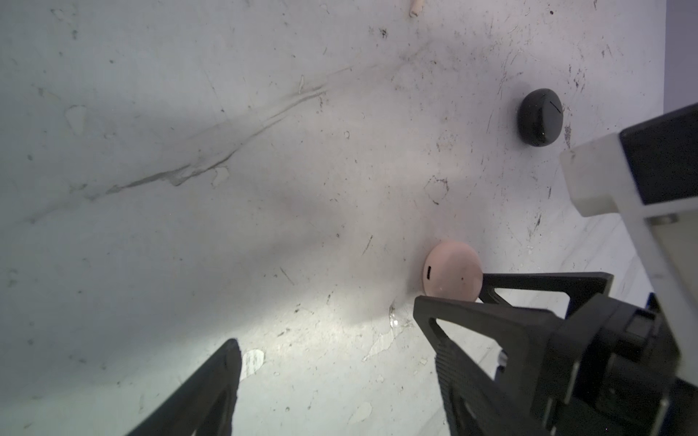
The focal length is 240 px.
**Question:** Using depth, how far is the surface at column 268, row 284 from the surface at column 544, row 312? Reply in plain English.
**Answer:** About 13.4 centimetres, straight-line.

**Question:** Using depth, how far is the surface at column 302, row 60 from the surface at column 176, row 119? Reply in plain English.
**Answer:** About 7.3 centimetres, straight-line.

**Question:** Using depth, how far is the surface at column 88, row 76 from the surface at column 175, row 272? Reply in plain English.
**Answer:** About 8.4 centimetres, straight-line.

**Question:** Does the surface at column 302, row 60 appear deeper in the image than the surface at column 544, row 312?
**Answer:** Yes.

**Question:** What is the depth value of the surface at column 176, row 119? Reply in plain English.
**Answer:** I'd say 11.5 centimetres.

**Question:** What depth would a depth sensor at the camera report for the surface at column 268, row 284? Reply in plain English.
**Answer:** Approximately 13.4 centimetres.

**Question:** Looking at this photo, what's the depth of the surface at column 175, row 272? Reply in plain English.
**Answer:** I'd say 11.5 centimetres.

